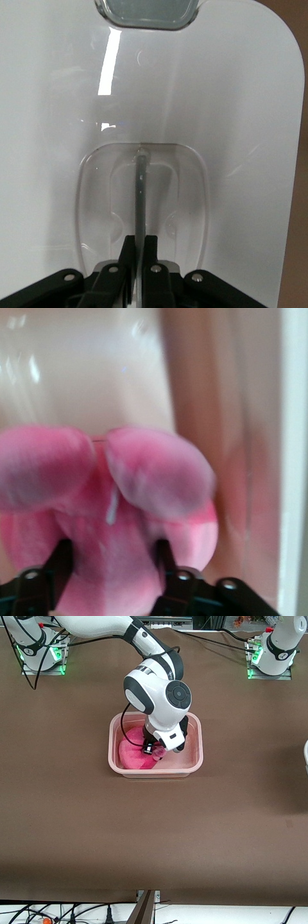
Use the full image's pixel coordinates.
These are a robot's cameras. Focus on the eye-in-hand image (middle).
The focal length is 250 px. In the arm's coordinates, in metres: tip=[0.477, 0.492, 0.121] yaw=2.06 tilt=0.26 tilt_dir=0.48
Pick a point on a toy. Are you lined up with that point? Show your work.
Toy: at (149, 467)
Where the gripper would land: (116, 553)
Gap right in the picture ≈ 0.021 m
Gap up in the picture ≈ 0.065 m
Picture right, in the arm's axes = (cos(yaw), sin(yaw)) = (cos(2.06), sin(2.06)) = (-0.470, 0.883)
Picture up, in the arm's axes = (-sin(yaw), cos(yaw)) = (-0.883, -0.470)
Move = gap right * picture right + gap up * picture up = 0.021 * (-0.470, 0.883) + 0.065 * (-0.883, -0.470) = (-0.067, -0.012) m
New position = tip + move = (0.477, 0.492) + (-0.067, -0.012) = (0.410, 0.480) m
Distance to move = sqrt((-0.067)^2 + (-0.012)^2) = 0.068 m
Lined up (within 0.02 m)? 0.068 >= 0.02, so no
